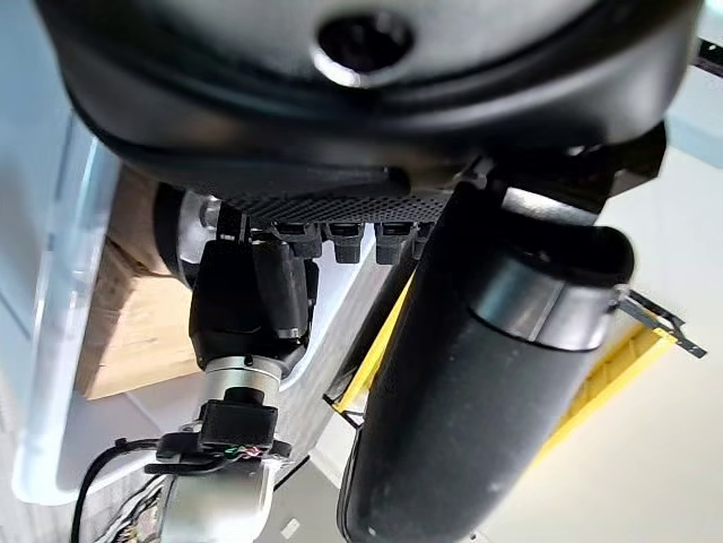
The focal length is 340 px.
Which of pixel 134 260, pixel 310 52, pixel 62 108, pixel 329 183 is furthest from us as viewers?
pixel 134 260

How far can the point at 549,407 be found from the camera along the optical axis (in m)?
0.067

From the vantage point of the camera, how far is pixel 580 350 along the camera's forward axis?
0.201 ft

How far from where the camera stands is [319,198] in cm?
7.4

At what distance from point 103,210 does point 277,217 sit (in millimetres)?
186

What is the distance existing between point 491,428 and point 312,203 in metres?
0.064

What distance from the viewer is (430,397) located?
68 millimetres

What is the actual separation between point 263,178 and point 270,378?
0.237 meters

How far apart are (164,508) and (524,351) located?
0.280 m

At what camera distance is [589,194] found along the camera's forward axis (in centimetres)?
5.4

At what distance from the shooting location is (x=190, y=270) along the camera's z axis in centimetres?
33.0

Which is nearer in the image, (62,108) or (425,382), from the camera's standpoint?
(425,382)

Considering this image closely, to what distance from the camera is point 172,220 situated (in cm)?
30.5

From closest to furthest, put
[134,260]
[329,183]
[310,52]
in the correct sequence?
[310,52] → [329,183] → [134,260]

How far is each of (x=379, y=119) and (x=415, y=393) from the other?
0.051 metres

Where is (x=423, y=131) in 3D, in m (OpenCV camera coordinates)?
(0.007, -0.022, 0.049)

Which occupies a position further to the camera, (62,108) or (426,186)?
(62,108)

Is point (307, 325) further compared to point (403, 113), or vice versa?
point (307, 325)

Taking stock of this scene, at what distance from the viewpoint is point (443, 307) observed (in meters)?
0.063

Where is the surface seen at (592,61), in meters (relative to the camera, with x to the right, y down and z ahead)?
(0.025, -0.027, 0.040)

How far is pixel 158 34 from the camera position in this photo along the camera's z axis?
0.130 ft

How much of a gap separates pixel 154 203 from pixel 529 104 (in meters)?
0.352

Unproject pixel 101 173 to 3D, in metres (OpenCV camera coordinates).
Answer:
(-0.164, -0.068, 0.203)
